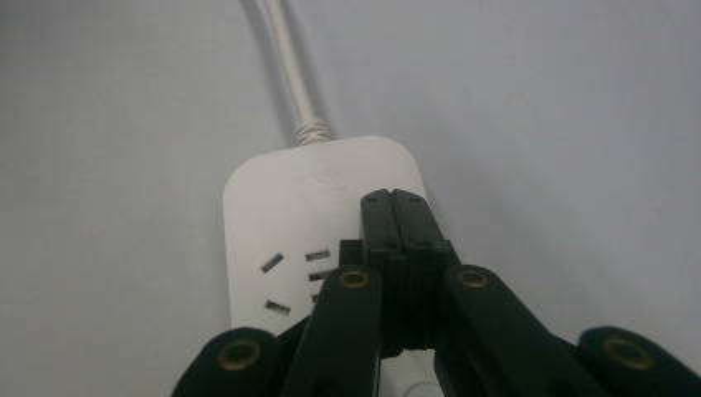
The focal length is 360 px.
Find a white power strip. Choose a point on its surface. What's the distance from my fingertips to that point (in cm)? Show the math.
Where the fingertips would meet: at (378, 219), depth ≈ 11.2 cm
White power strip: at (295, 191), depth ≈ 11.9 cm
Ahead = object depth - fingertip depth = 11.9 - 11.2 = 0.7 cm
Right of the fingertips ≈ -2.7 cm
Down from the fingertips ≈ -0.9 cm
Distance = sqrt(ahead^2 + right^2 + down^2) = sqrt(0.7^2 + (-2.7)^2 + (-0.9)^2) = 2.9 cm
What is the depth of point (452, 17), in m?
0.189
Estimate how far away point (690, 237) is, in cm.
14.5
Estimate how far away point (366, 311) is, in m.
0.060
